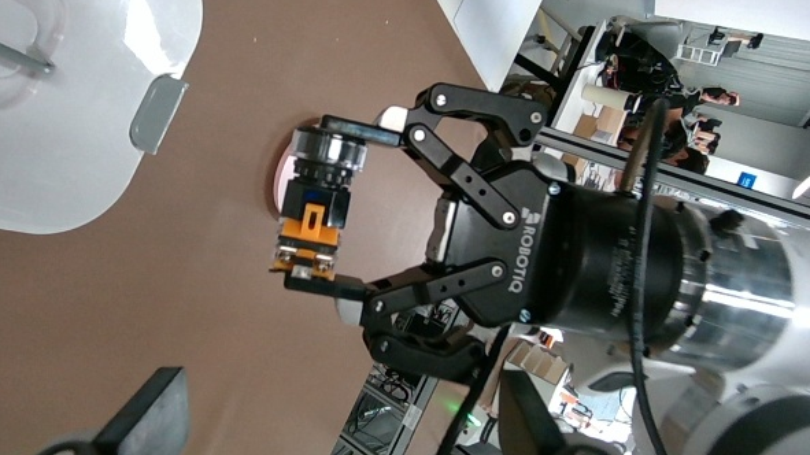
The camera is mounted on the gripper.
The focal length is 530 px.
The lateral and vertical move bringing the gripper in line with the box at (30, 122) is 21.6 centimeters left and 9.5 centimeters up.
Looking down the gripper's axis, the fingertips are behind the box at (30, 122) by 18.9 centimeters.
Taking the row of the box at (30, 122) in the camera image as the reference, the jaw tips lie below it.
